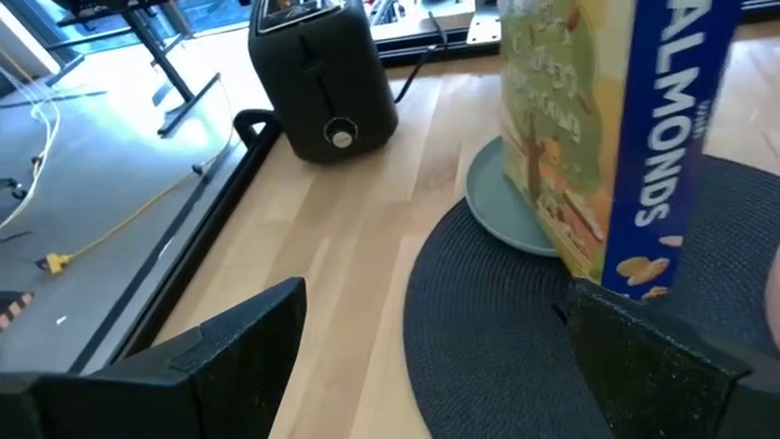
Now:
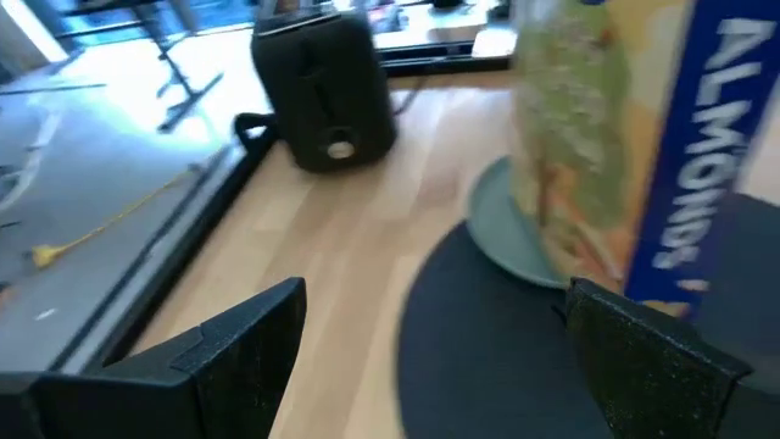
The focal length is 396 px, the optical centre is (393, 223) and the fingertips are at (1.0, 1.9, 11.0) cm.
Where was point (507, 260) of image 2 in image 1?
[506, 234]
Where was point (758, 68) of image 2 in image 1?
[701, 38]
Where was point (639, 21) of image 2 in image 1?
[599, 1]
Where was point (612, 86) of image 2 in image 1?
[583, 62]
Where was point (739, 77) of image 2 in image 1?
[686, 47]
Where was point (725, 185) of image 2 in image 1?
[686, 145]
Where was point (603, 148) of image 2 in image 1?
[580, 119]
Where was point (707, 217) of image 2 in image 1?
[674, 175]
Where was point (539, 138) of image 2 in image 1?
[526, 115]
